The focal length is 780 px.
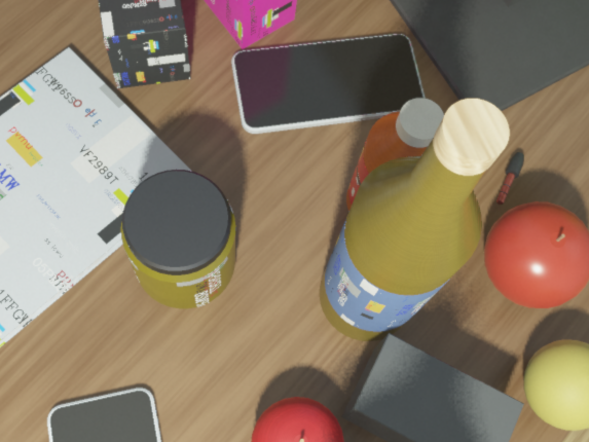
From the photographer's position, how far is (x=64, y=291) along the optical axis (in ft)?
1.994

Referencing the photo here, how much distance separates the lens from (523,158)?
0.666 meters

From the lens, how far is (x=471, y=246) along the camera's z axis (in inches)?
17.23

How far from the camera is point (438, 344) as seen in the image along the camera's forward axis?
24.27 inches

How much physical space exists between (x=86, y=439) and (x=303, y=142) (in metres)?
0.292

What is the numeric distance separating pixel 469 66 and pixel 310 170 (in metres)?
0.173

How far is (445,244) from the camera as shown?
1.370 feet

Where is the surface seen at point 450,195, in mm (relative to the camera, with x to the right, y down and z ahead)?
(76, -12, 378)

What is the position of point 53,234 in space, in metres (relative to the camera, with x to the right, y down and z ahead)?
(-0.187, 0.011, 0.611)

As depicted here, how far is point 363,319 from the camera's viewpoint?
0.548 meters

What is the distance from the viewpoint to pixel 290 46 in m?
0.687

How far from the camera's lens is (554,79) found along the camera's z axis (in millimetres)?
695

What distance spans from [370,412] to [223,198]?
0.583 feet
